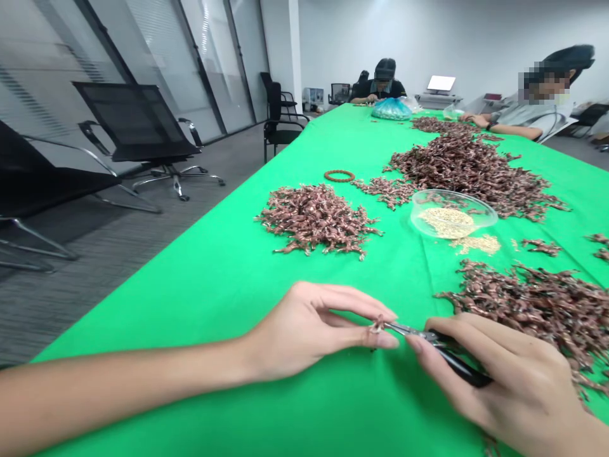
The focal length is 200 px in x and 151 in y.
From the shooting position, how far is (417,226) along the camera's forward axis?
35.6 cm

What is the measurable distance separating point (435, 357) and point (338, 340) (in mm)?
74

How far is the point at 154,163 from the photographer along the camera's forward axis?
66.16 inches

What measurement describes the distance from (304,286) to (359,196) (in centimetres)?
34.1

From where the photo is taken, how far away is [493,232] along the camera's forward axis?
338 mm

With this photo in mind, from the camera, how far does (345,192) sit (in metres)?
0.467

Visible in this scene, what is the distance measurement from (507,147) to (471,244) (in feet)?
3.423

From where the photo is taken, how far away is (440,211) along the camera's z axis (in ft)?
1.211

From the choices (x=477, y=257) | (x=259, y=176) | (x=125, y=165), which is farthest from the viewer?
(x=125, y=165)

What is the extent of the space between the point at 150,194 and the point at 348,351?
7.067 feet

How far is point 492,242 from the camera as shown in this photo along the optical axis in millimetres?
313

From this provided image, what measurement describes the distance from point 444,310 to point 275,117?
239.9 cm

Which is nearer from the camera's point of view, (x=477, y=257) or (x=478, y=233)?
(x=477, y=257)

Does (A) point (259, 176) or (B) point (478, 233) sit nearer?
(B) point (478, 233)

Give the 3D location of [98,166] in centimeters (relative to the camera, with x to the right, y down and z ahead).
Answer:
(-113.7, -46.3, 132.4)

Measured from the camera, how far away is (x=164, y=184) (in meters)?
1.909

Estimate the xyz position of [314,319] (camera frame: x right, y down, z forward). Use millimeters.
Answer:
(9, 100, 167)

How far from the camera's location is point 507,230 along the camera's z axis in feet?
1.110

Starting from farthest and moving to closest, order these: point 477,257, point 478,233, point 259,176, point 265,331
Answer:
1. point 259,176
2. point 478,233
3. point 477,257
4. point 265,331

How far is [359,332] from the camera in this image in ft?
0.545

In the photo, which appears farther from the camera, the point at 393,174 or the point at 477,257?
the point at 393,174

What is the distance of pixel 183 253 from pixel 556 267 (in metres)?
0.580

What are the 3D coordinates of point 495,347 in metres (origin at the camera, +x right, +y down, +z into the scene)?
(0.131, 0.109, 0.119)
